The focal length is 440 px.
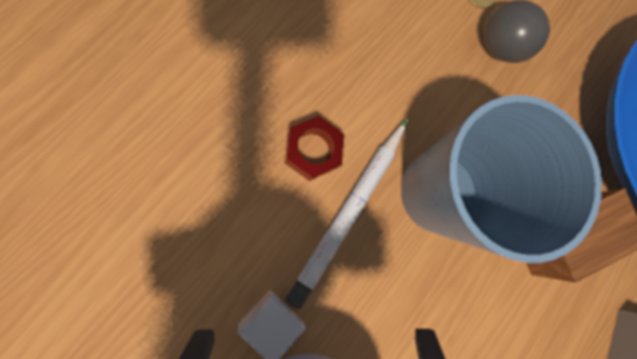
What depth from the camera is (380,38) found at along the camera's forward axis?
28.2 centimetres

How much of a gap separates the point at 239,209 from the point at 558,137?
0.172 metres

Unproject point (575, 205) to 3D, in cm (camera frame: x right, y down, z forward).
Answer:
(11.9, 1.2, 19.9)

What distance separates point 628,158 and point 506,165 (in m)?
0.122

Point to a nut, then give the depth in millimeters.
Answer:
[325,136], 259 millimeters

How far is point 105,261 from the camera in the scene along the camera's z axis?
0.799 ft

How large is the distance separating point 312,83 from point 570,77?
18.4cm

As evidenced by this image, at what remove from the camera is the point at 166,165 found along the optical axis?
0.831 feet

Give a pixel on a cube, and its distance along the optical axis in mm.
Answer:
[271,327], 229 mm

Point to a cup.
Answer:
[508, 181]

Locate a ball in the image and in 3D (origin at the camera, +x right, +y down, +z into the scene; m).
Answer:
(517, 31), at (0.120, -0.090, 0.258)

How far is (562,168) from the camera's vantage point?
0.209 m

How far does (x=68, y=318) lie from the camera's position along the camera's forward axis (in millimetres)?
238

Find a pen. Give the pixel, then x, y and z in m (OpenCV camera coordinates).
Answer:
(343, 221), at (0.015, 0.024, 0.255)

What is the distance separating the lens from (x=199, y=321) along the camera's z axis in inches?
9.76

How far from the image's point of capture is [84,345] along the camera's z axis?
0.781 ft

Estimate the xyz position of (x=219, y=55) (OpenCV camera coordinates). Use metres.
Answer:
(-0.059, -0.075, 0.265)

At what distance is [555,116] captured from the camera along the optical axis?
0.195 m

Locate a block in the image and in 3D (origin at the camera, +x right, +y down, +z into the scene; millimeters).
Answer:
[600, 243], at (161, 36, 247)
